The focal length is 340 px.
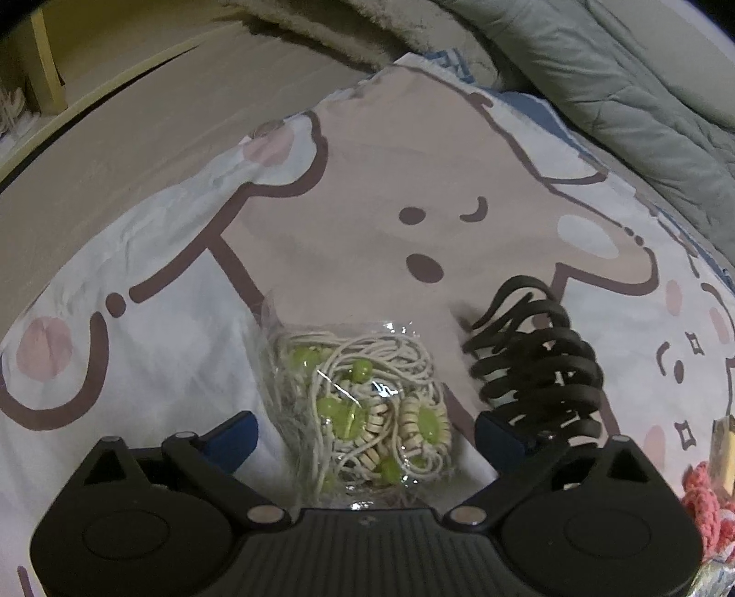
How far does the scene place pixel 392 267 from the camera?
20.4 cm

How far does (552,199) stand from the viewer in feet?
0.87

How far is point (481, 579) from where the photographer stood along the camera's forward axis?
43mm

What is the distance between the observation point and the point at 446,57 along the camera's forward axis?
32.4 cm

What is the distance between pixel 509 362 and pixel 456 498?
0.242 feet

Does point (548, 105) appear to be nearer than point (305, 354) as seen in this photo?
No

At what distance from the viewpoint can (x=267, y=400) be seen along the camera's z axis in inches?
5.81

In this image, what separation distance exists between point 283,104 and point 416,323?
295 mm

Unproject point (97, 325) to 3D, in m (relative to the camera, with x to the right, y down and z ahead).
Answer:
(-0.148, -0.005, 0.145)

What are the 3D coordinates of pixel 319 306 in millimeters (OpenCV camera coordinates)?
(-26, -16, 185)

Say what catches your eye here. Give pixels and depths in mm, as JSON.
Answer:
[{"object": "bed", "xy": [137, 220], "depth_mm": 171}]

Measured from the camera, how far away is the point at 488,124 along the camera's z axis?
0.28m

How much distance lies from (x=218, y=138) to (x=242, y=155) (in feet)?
0.33

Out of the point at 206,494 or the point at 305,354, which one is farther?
the point at 305,354

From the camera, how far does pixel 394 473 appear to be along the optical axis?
0.428 ft

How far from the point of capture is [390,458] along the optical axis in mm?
131

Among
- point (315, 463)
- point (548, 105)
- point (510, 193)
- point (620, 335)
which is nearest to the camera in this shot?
point (315, 463)

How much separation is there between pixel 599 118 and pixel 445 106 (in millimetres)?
300
